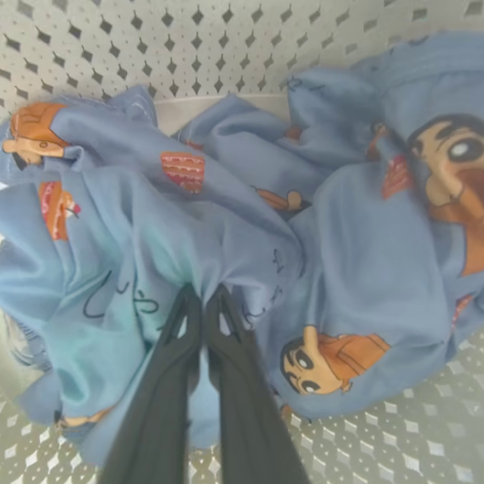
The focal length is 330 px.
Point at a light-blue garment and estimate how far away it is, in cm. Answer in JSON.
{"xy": [361, 264], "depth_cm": 10.3}
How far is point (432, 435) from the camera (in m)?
0.134
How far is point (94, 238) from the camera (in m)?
0.097
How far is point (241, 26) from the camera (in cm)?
13.4
